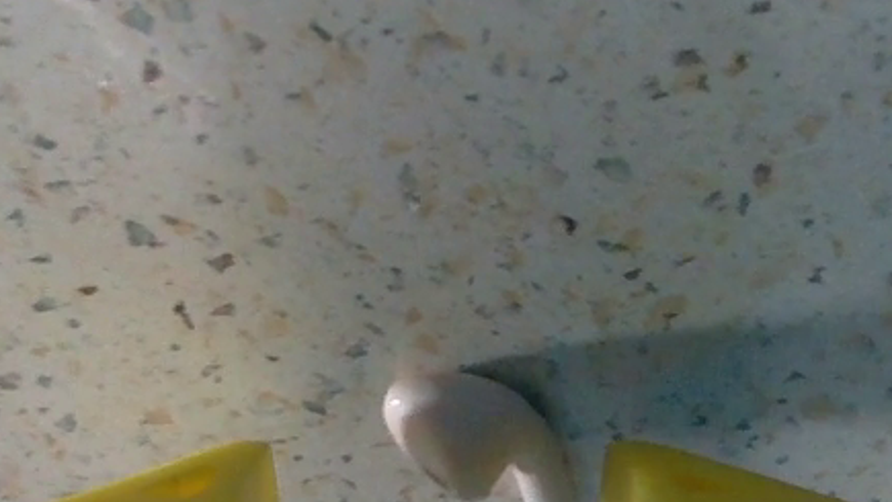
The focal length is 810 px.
In the direction the gripper is pointing, how far off is the pale pink-white earbud? About 0.2 in.
what correction lines the end effector up with the pale pink-white earbud? horizontal and vertical 0.1 in to the right, 0.1 in up.
